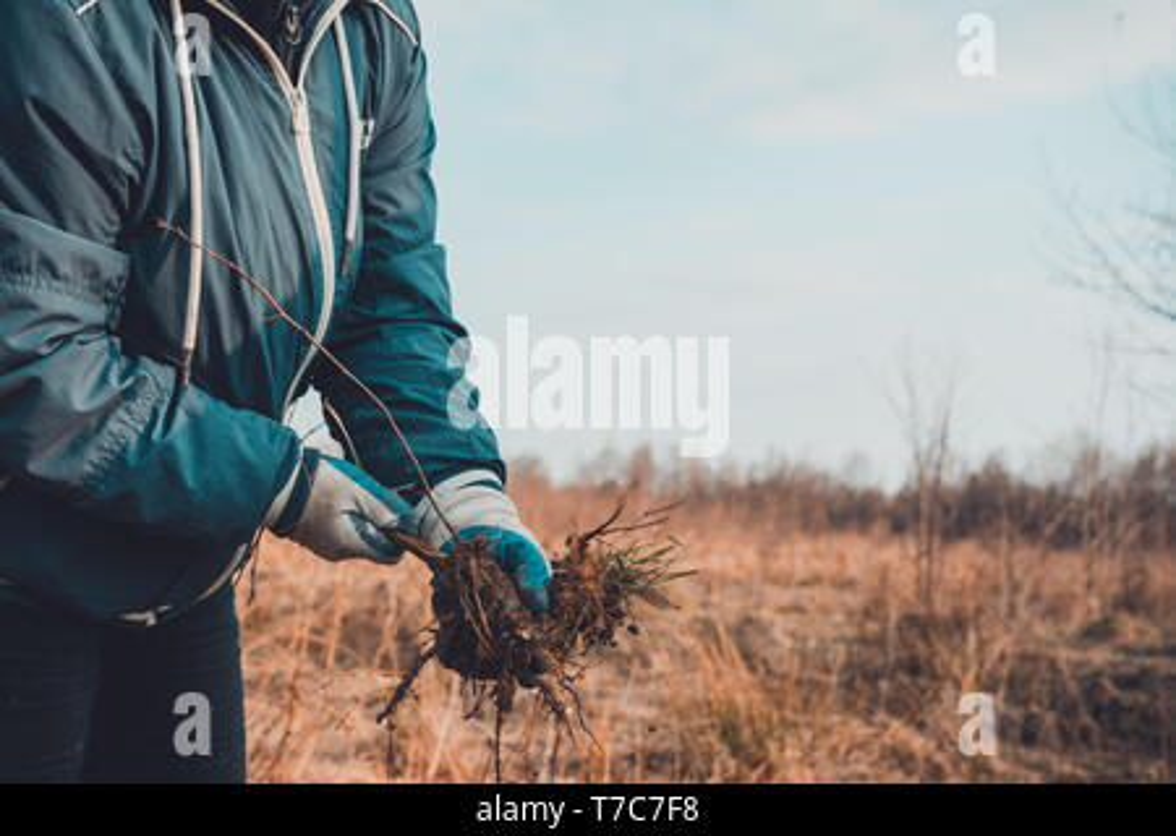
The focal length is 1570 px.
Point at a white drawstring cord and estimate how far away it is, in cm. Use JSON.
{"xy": [354, 144], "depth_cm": 141.0}
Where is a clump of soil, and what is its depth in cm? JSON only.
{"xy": [531, 636], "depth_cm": 141.1}
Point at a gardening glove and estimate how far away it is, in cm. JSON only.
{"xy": [338, 510], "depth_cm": 136.9}
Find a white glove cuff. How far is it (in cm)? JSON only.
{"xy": [469, 508], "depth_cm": 144.2}
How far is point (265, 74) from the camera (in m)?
1.354
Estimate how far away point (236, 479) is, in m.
1.282
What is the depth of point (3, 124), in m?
1.193
